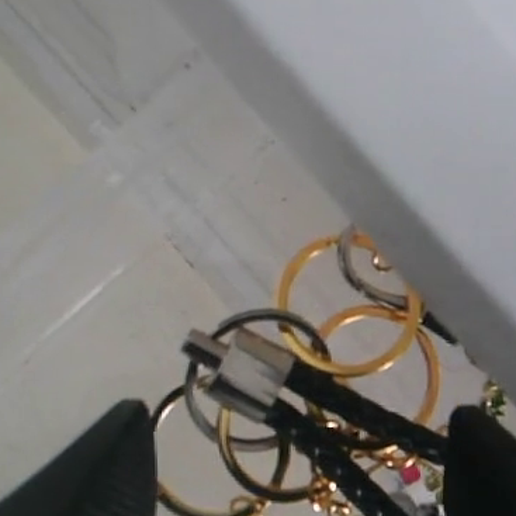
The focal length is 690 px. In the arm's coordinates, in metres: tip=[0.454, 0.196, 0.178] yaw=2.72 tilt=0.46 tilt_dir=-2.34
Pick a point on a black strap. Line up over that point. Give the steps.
Black strap: at (346, 409)
Spot straight below the gripper: (295, 441)
Gap right in the image ≈ 0.009 m
Gap up in the image ≈ 0.006 m
Image right, in the arm's axes = (cos(yaw), sin(yaw)) = (cos(2.72), sin(2.72)) = (-0.912, 0.409)
Image up, in the arm's axes = (-sin(yaw), cos(yaw)) = (-0.409, -0.912)
Move = gap right * image right + gap up * image up = 0.009 * (-0.912, 0.409) + 0.006 * (-0.409, -0.912) = (-0.011, -0.002) m
Goal = tip + move = (0.454, 0.196) + (-0.011, -0.002) = (0.443, 0.194) m
Length of the move = sqrt((-0.011)^2 + (-0.002)^2) = 0.011 m
Already lined up (within 0.02 m)? 0.011 < 0.02, so yes
